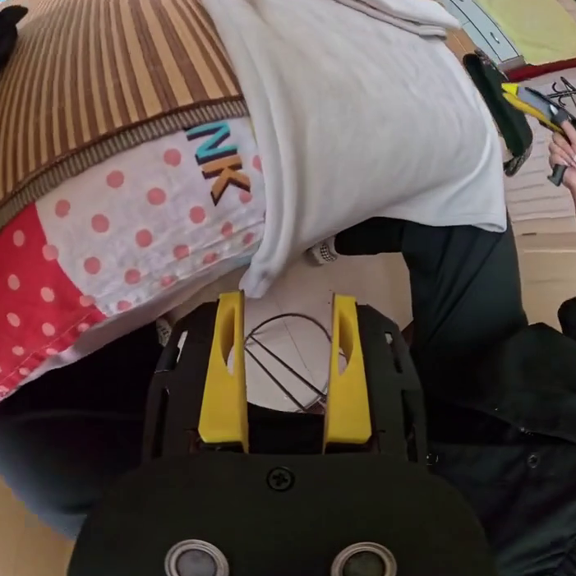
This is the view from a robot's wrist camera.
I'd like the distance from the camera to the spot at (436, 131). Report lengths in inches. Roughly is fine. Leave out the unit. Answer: 8
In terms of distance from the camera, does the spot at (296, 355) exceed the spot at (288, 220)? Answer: yes
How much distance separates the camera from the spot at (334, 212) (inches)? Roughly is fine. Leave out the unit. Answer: 7
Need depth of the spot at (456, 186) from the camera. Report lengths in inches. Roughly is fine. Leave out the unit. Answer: 11
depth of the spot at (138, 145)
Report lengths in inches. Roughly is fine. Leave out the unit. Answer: 4
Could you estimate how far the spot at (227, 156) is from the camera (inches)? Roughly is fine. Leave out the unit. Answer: 5
